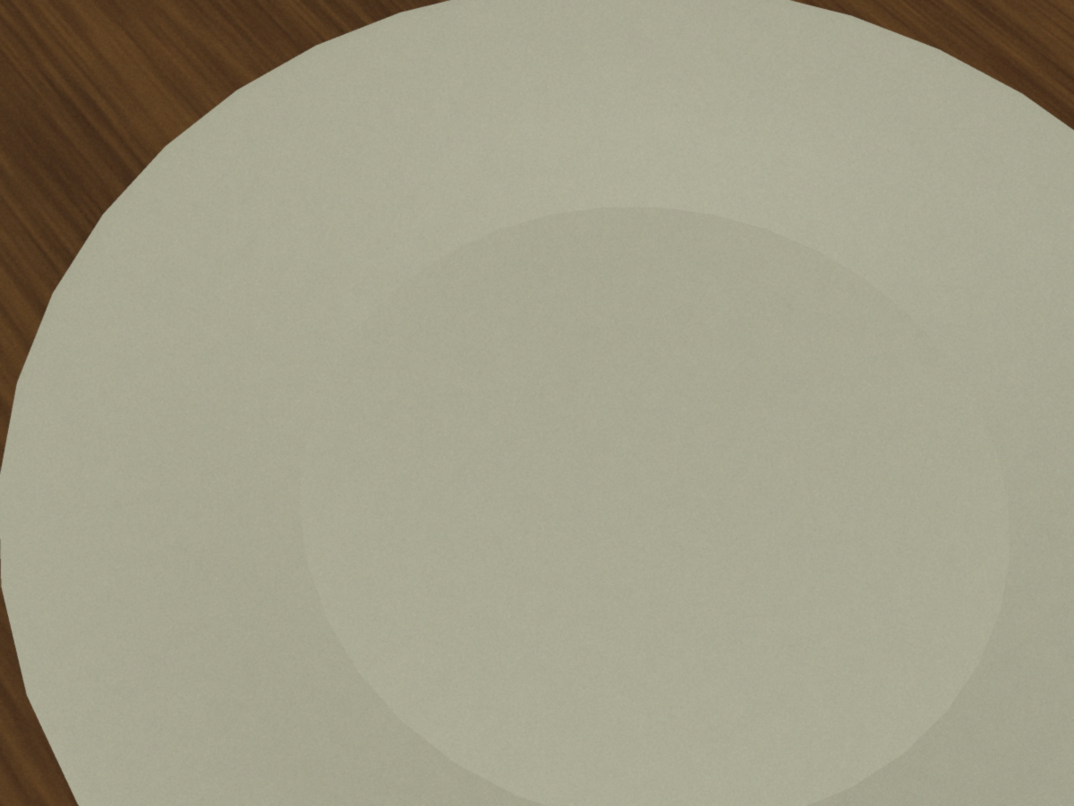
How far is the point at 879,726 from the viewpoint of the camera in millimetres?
266

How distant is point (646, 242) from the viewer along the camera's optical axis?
323mm

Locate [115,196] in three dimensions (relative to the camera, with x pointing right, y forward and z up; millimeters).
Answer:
(-92, 329, 45)

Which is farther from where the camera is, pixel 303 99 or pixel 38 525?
pixel 303 99

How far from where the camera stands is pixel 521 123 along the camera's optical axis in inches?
13.02

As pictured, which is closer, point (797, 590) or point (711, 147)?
point (797, 590)

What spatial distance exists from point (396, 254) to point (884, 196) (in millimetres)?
105

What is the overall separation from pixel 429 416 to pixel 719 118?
0.317ft

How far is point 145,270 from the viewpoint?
29.5 cm

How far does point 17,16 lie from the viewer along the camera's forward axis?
1.175ft

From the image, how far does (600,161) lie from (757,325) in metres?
0.05

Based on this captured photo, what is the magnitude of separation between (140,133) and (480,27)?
0.262ft

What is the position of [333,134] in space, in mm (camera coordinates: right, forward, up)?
(-43, 320, 57)

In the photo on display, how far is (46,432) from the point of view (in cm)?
27.2

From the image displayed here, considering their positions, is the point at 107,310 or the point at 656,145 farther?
the point at 656,145

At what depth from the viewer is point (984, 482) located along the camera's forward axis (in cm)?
29.4

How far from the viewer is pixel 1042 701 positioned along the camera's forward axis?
265mm

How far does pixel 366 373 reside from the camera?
0.990 ft

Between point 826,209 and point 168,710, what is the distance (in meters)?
0.17

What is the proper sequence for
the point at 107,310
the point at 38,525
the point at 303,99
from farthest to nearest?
1. the point at 303,99
2. the point at 107,310
3. the point at 38,525

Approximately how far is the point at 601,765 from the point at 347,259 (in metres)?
0.12

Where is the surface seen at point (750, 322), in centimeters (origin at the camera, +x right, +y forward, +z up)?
(4.4, 31.3, 1.7)

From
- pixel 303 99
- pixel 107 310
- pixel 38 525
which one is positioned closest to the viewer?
pixel 38 525
